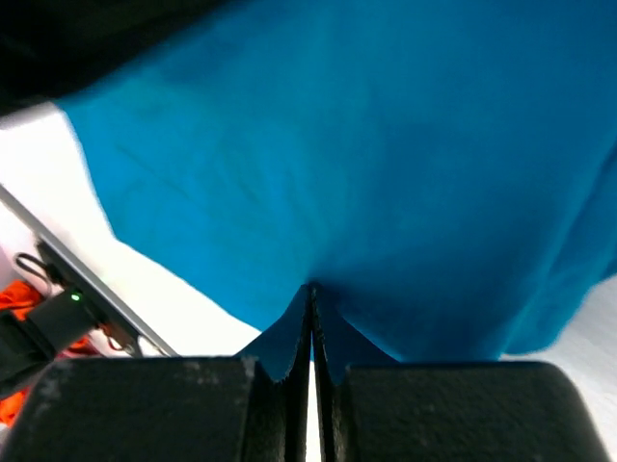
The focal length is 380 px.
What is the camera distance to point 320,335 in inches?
3.73

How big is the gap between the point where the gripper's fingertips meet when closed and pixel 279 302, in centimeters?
2.8

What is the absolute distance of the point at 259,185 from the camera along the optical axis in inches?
5.39

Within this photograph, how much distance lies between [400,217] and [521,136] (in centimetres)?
3.9

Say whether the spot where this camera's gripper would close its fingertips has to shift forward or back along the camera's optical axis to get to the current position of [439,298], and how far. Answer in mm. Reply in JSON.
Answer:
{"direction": "back", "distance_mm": 28}

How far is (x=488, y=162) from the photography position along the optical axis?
0.092 metres

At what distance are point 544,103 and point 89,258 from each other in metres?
0.452

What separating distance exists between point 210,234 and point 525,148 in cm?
12.7

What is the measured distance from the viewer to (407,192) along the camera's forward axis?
0.354ft

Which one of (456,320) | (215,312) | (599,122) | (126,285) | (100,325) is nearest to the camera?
(599,122)

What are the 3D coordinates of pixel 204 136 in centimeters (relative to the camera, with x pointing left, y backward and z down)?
(4.0, -13.7, -3.7)

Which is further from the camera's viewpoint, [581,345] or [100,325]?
[100,325]

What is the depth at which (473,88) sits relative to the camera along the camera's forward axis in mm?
85

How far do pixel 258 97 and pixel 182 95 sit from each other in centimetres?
3.3

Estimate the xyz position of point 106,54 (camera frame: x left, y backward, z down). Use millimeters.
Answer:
(44, -79, -39)

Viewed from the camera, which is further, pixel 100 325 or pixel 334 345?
pixel 100 325

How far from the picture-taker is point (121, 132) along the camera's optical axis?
156 mm

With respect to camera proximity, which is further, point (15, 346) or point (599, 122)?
point (15, 346)

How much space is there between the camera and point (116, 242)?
1.097ft

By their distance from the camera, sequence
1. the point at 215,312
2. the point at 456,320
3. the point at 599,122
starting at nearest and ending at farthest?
the point at 599,122, the point at 456,320, the point at 215,312

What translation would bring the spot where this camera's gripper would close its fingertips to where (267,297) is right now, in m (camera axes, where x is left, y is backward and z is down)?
(0.021, -0.024, 0.010)

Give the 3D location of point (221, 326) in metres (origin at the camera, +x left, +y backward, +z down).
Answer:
(0.074, -0.293, 0.069)

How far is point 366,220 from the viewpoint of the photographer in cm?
12.0

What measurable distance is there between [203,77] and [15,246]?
2.065ft

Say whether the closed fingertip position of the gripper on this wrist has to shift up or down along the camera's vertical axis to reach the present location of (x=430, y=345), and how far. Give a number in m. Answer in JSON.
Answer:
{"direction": "down", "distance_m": 0.020}

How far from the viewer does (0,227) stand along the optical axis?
56.5 cm

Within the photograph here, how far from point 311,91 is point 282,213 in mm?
47
